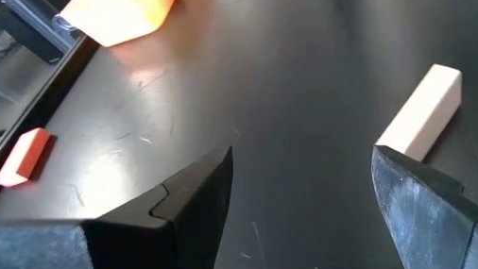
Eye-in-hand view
Compute the distance along the gripper's forward axis from the finger tips to the orange bar at (23, 159). -> 181 millimetres
how far sideways is the orange bar at (23, 159) from the tool tip -> left: 277 millimetres
